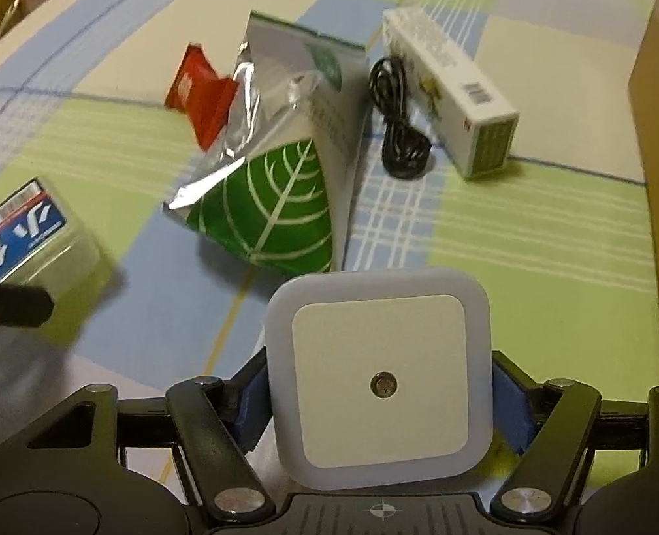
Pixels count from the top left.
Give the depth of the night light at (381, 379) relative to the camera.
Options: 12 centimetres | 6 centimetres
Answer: 12 centimetres
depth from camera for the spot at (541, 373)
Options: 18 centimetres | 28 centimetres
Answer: 18 centimetres
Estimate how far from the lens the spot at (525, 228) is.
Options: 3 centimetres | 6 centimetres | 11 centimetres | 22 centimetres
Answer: 22 centimetres
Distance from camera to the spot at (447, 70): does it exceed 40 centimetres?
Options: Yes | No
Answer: No
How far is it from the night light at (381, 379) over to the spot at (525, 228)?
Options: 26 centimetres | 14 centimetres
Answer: 14 centimetres
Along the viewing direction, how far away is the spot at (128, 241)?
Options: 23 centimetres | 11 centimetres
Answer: 23 centimetres
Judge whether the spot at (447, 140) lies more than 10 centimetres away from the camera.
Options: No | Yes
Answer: Yes
